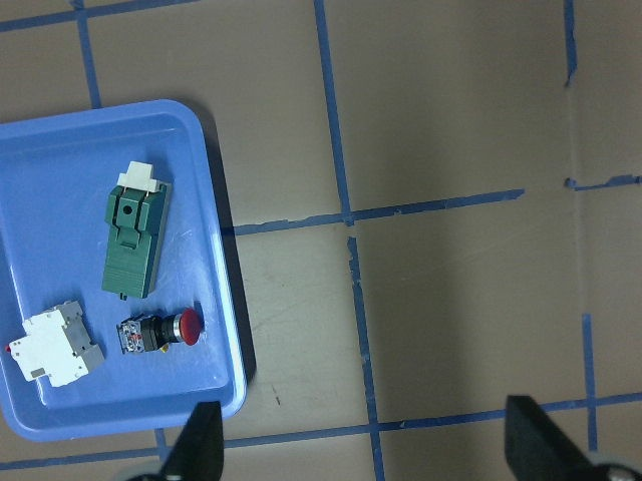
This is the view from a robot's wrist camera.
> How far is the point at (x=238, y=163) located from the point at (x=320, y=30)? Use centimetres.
15.8 cm
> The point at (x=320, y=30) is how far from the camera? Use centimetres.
46.9 cm
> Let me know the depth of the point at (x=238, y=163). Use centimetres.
48.6 cm
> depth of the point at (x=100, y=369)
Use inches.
20.3 in
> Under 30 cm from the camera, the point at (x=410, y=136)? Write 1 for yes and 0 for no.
0
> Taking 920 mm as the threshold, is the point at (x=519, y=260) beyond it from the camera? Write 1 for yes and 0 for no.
0
